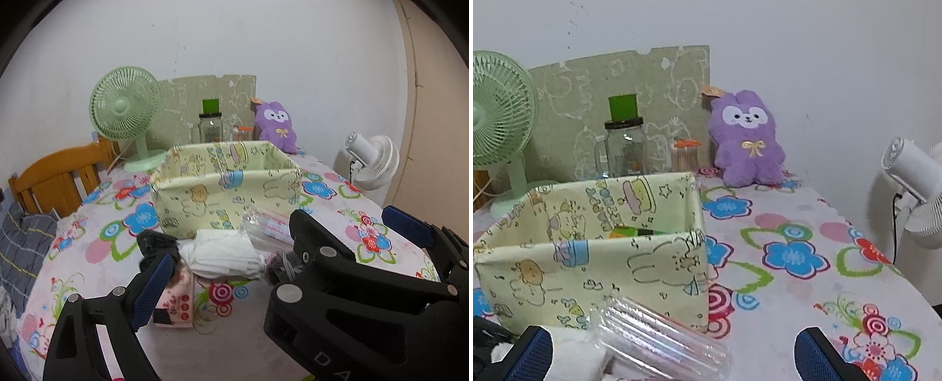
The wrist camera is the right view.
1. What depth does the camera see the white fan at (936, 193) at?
~60.3cm
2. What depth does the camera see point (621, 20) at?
~59.9cm
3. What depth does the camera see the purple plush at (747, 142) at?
~59.0cm
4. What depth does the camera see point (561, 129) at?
~65.6cm
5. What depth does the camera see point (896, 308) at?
~26.1cm
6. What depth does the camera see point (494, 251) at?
~19.8cm
